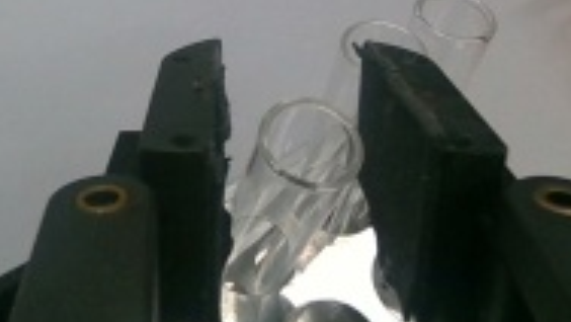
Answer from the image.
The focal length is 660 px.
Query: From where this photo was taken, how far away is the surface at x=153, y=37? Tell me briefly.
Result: Relative to the camera, the surface at x=153, y=37 sits at a depth of 25.2 cm.
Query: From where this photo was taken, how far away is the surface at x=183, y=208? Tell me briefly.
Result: Relative to the camera, the surface at x=183, y=208 sits at a depth of 8.0 cm.
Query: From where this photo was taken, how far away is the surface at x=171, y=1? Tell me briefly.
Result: Relative to the camera, the surface at x=171, y=1 sits at a depth of 26.6 cm.
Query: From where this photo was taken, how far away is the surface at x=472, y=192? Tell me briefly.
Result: Relative to the camera, the surface at x=472, y=192 sits at a depth of 8.0 cm.
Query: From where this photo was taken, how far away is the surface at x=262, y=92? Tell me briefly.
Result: Relative to the camera, the surface at x=262, y=92 sits at a depth of 25.0 cm.
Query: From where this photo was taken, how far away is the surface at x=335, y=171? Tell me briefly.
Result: Relative to the camera, the surface at x=335, y=171 sits at a depth of 9.0 cm.
